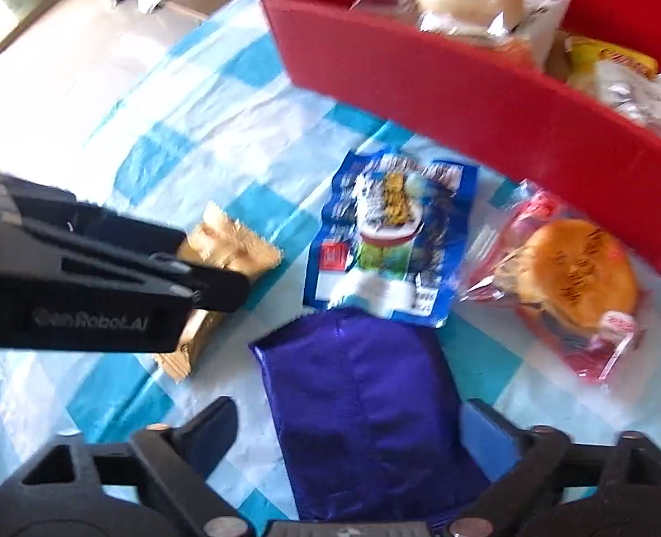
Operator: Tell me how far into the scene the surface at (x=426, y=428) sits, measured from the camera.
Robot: The camera is 0.127 m from the surface at (x=426, y=428).
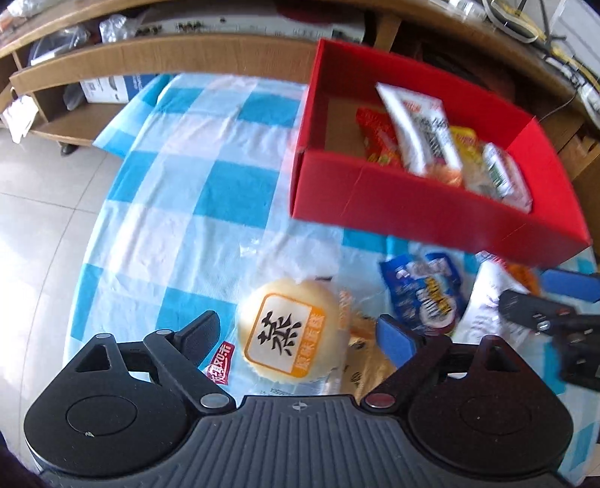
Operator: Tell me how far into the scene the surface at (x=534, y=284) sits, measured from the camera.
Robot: The camera is 0.183 m from the surface at (x=534, y=284).
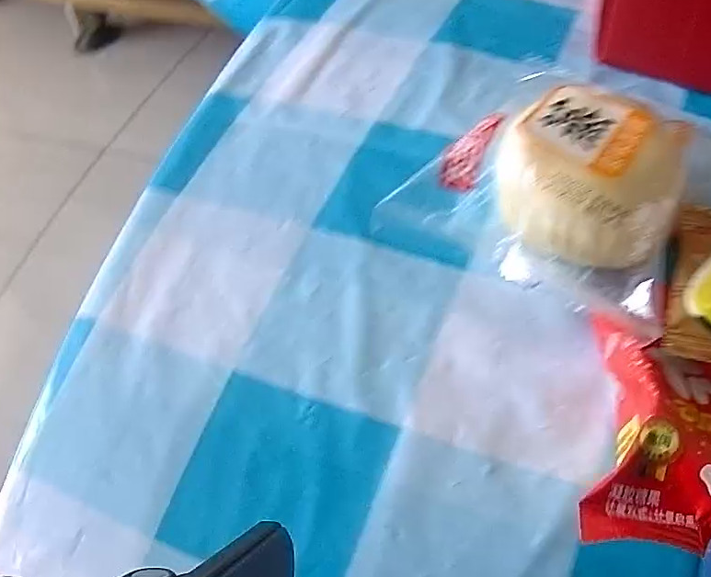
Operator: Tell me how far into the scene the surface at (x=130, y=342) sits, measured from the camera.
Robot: The camera is 0.221 m from the surface at (x=130, y=342).
